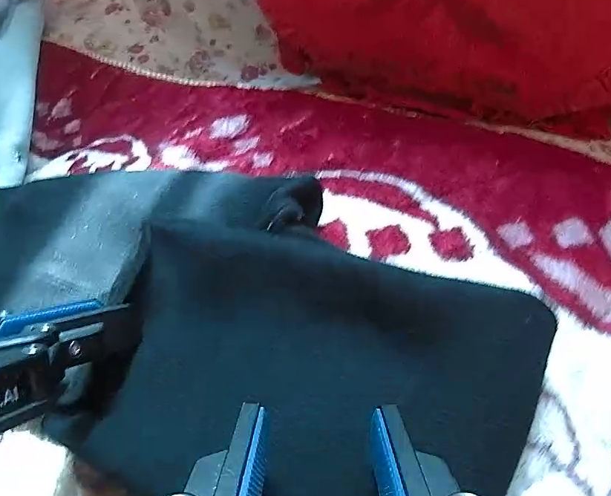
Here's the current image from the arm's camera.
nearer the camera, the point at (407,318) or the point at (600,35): the point at (407,318)
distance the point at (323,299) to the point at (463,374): 5.8 centimeters
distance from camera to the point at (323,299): 16.7 centimeters
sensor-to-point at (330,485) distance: 12.8 centimeters
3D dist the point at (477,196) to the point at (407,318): 11.0 centimeters
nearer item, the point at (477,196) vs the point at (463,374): the point at (463,374)
